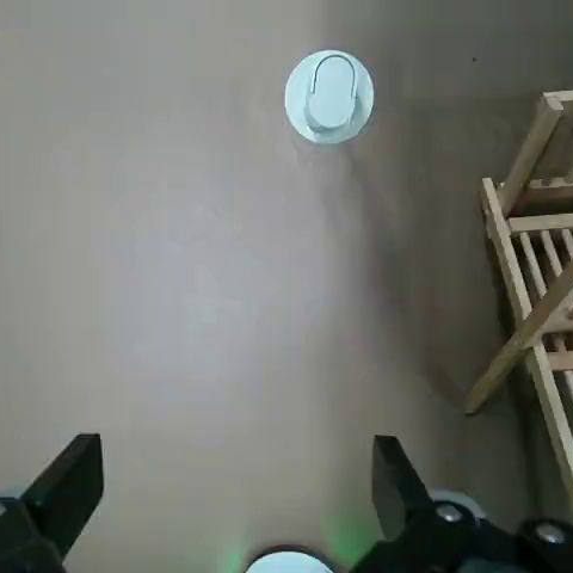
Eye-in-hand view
> Move the jaws to point at the bottle cap: how far each way (cm)? A rough figure will do. Count right and down as positive.
5, -16
> I want to know how far the bottle cap is from the camera. Report lengths in cm. A rough figure will do.
29
